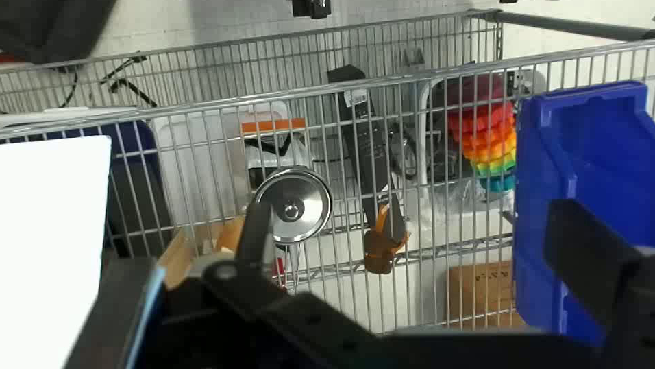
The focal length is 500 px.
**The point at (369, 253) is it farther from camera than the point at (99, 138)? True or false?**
true

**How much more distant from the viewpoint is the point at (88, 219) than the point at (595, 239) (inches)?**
about 15.2 inches

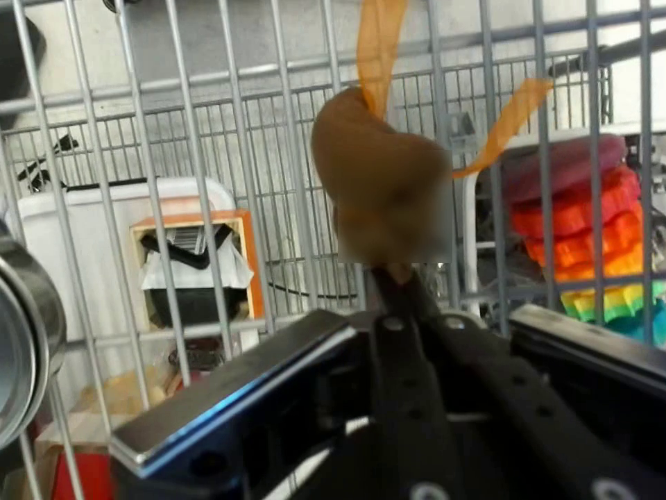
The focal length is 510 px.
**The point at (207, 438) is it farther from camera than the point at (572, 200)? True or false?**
false

